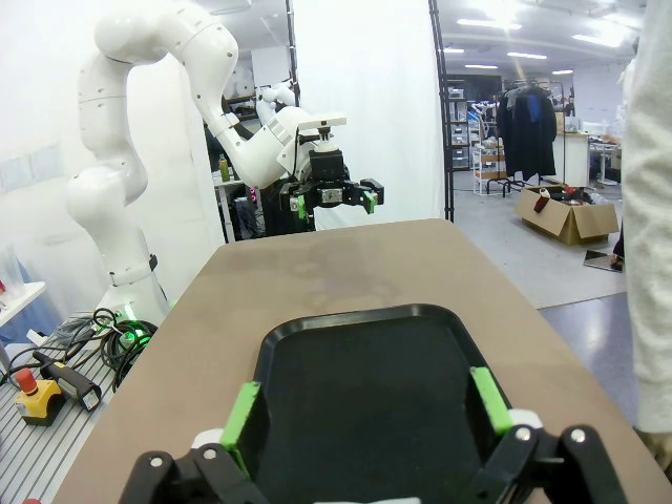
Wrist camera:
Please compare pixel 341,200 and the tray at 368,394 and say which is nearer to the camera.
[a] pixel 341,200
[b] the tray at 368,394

[b]

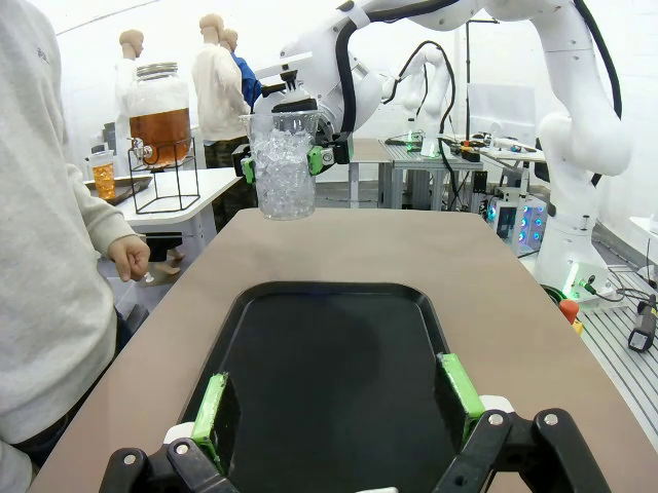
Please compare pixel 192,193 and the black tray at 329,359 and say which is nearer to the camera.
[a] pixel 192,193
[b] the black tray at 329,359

[b]

